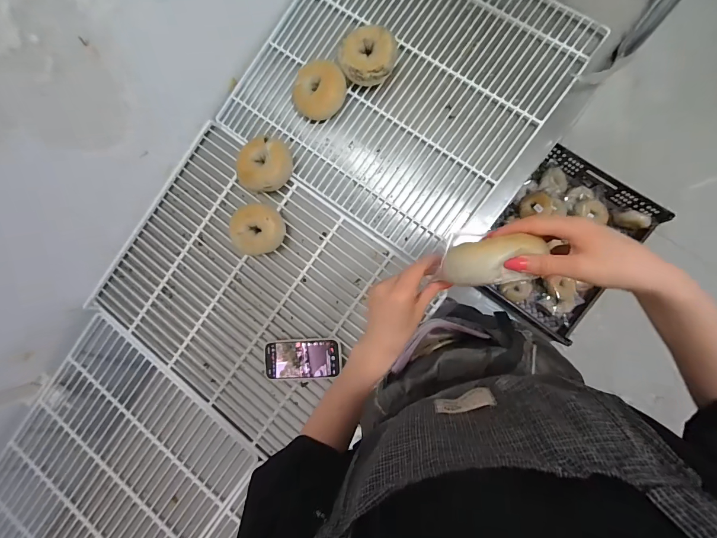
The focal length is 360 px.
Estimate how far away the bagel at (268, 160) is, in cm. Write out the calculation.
Edge pixels: (236, 164), (293, 164)
True size across the line of sight ≈ 11.7 cm
Size in the image = 293 - 236 = 57 px
Distance = focal length * true size / size in the image = 360 * 11.7 / 57 = 73.9 cm
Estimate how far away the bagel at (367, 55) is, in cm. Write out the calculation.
Edge pixels: (367, 25), (367, 86)
True size across the line of sight ≈ 12.1 cm
Size in the image = 86 - 25 = 61 px
Distance = focal length * true size / size in the image = 360 * 12.1 / 61 = 71.4 cm
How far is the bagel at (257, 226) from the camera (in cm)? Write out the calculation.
Edge pixels: (228, 229), (286, 229)
True size across the line of sight ≈ 11.7 cm
Size in the image = 286 - 228 = 58 px
Distance = focal length * true size / size in the image = 360 * 11.7 / 58 = 72.6 cm
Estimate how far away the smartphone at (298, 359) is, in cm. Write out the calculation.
Edge pixels: (265, 359), (340, 358)
True size across the line of sight ≈ 14.8 cm
Size in the image = sqrt((340 - 265)^2 + (359 - 358)^2) = 75 px
Distance = focal length * true size / size in the image = 360 * 14.8 / 75 = 71.0 cm
